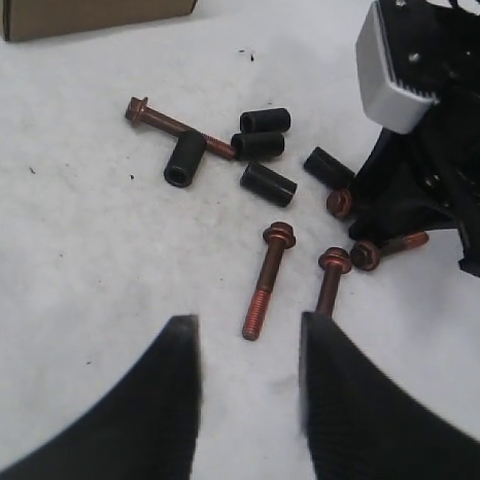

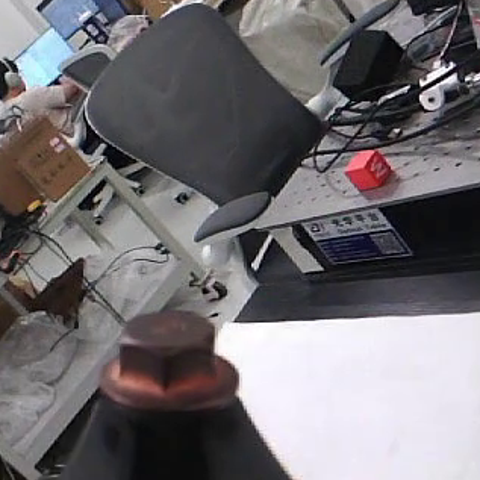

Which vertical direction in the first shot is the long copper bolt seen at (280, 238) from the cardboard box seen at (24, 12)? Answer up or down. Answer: down
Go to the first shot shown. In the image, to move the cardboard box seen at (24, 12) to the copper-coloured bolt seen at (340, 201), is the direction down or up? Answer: down
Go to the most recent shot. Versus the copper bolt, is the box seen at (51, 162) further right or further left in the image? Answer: left
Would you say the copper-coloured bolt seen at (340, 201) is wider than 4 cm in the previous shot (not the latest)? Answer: nope
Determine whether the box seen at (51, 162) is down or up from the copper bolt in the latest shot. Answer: up
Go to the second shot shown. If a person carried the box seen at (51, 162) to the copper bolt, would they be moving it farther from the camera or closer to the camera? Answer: closer
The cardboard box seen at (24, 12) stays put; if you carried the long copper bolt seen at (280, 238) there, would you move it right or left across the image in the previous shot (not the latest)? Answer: left
